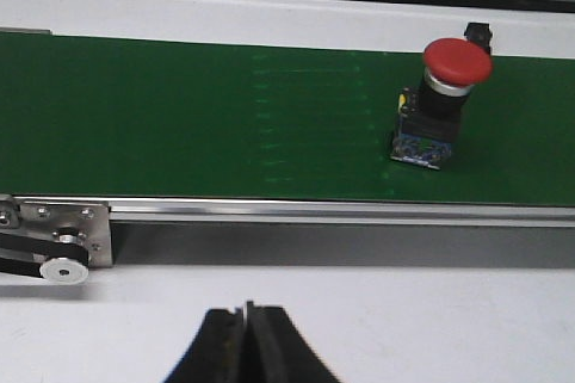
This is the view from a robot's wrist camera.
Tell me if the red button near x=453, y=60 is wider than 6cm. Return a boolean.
false
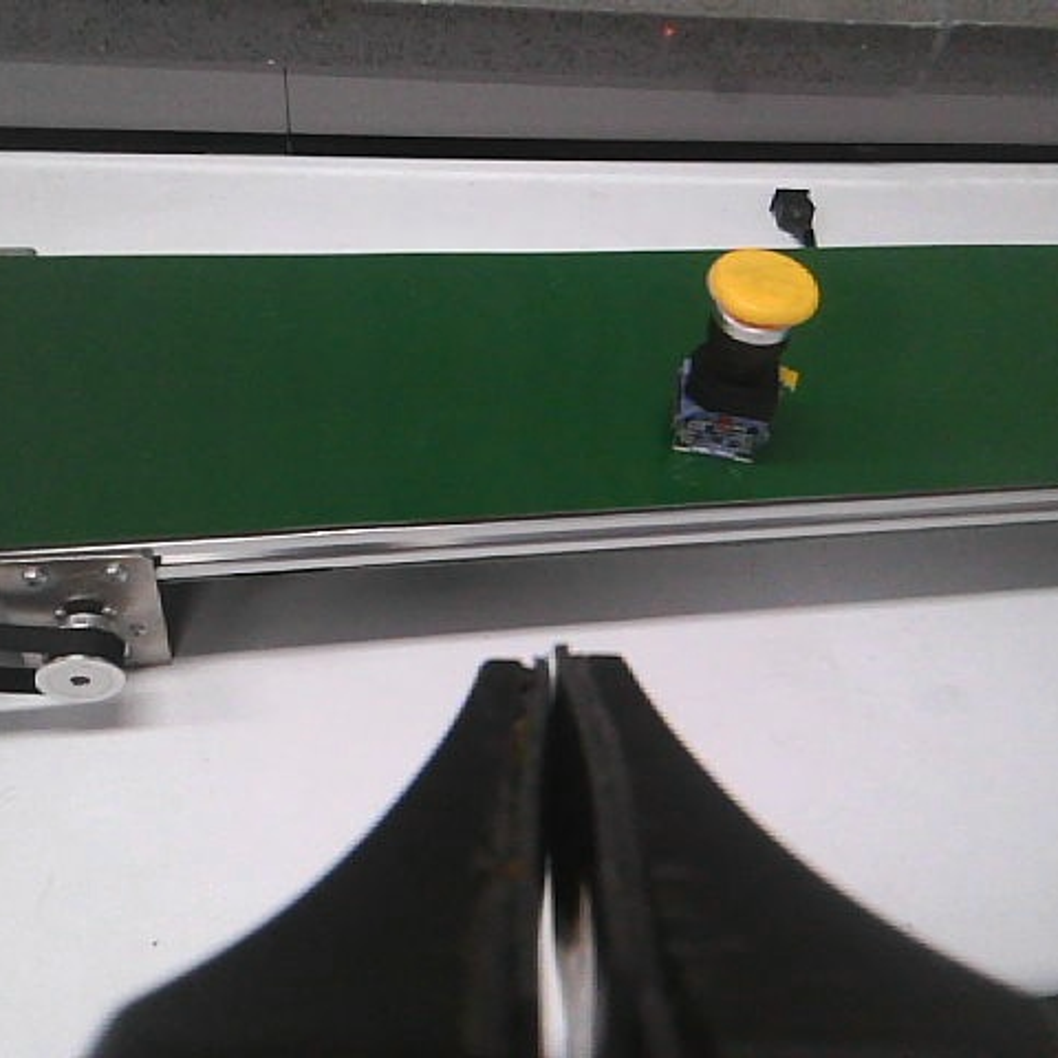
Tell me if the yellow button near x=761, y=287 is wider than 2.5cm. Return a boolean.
true
